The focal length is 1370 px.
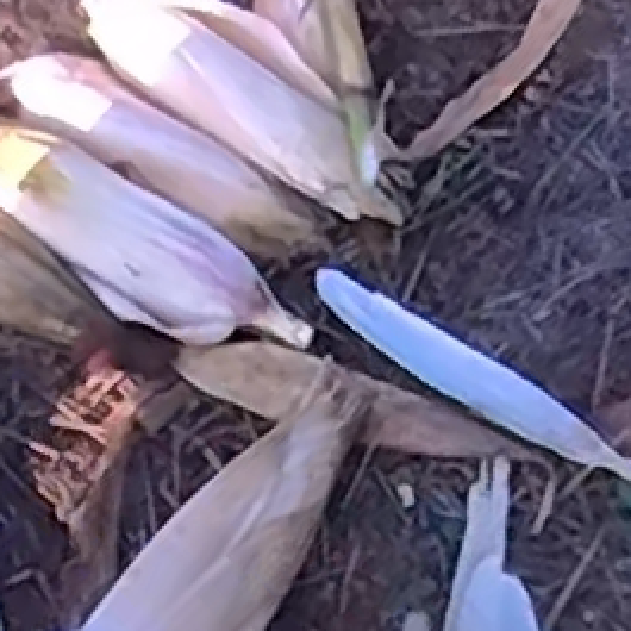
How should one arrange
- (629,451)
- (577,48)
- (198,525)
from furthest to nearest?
(577,48) → (629,451) → (198,525)

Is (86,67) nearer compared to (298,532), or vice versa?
(298,532)

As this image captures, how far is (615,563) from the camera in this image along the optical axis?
80.6 cm

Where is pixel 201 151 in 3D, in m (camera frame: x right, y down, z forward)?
(-0.072, -0.103, 0.854)

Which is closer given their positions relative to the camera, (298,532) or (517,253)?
(298,532)

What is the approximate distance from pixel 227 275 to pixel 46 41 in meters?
0.225

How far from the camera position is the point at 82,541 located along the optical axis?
2.596 ft

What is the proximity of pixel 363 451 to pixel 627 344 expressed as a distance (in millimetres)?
180

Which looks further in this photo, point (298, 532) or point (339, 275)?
point (339, 275)

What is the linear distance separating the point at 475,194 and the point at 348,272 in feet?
0.317

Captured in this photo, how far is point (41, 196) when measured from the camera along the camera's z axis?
2.714 ft

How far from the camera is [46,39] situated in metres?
0.919

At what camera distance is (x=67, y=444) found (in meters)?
0.822

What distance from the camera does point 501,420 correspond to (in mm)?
826

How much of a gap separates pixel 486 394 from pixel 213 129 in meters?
0.241

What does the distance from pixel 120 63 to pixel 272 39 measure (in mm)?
110

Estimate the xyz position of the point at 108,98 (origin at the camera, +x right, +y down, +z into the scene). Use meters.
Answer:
(-0.132, -0.138, 0.860)

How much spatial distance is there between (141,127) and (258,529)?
0.885ft

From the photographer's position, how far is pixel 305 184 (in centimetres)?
85.2

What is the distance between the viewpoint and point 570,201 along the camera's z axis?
894 millimetres

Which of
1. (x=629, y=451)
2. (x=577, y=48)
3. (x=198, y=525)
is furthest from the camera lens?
(x=577, y=48)

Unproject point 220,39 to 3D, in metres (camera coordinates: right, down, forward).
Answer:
(-0.062, -0.180, 0.886)

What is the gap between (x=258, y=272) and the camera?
2.783 feet
